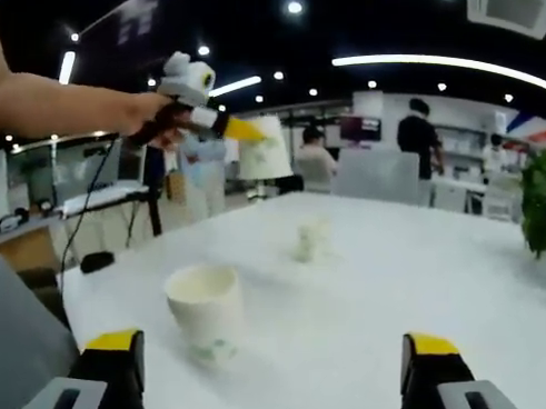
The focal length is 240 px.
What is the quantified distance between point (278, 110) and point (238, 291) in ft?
19.495

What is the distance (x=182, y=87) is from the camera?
28.5 centimetres

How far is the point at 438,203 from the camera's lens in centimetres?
226.3

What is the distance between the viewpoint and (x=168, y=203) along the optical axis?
5241 millimetres

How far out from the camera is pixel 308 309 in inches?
12.26

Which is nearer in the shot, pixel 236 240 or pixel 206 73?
pixel 206 73

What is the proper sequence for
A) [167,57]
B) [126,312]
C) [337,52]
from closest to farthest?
1. [126,312]
2. [167,57]
3. [337,52]

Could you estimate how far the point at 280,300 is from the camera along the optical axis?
1.102ft

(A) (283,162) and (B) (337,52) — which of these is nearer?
(A) (283,162)

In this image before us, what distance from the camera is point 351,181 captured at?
118.4 centimetres

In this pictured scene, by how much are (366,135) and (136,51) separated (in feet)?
9.594

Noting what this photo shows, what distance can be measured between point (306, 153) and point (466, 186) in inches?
78.96

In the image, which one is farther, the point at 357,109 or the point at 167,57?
the point at 357,109

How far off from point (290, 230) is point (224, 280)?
0.457 m

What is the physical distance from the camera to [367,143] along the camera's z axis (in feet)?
9.684

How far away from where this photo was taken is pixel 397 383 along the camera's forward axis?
0.531ft

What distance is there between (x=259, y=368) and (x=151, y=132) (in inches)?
13.83

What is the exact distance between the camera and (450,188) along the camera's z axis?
214.8 cm

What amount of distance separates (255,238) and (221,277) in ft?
1.272

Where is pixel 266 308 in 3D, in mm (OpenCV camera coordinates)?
(-9, 150, 318)

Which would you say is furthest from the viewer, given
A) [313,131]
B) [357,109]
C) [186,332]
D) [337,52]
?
[357,109]

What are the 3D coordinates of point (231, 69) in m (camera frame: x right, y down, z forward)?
(-0.778, -2.665, 4.028)

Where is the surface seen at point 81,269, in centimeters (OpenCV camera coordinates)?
(-45.1, 13.8, 40.4)
